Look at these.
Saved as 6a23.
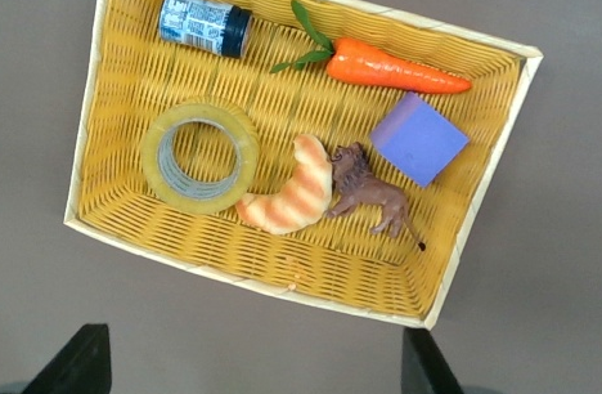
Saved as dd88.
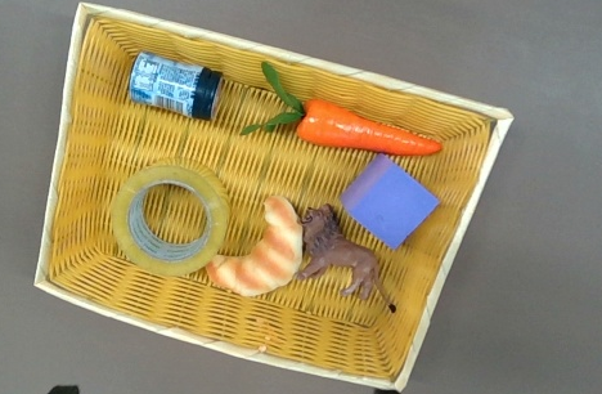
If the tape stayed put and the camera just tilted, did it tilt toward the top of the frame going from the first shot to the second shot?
yes
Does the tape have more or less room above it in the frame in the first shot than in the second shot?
less
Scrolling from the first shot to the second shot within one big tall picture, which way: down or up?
up
